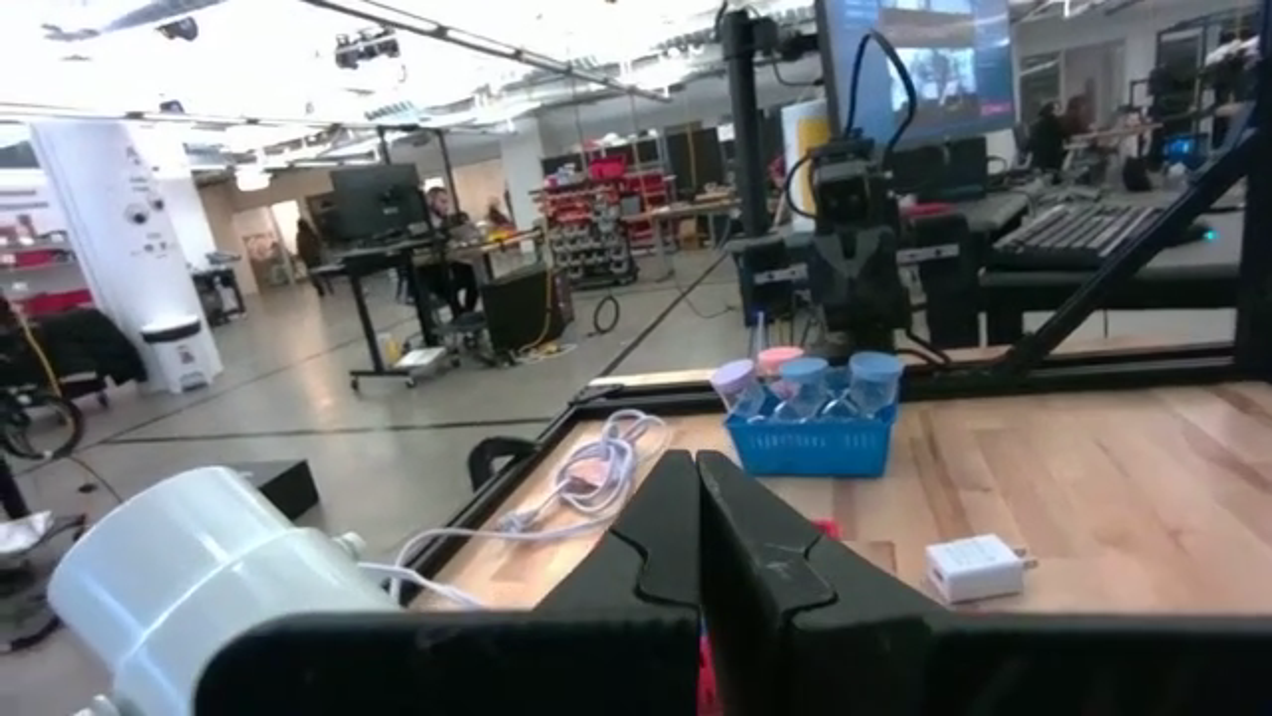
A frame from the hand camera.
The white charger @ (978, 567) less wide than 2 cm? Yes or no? no
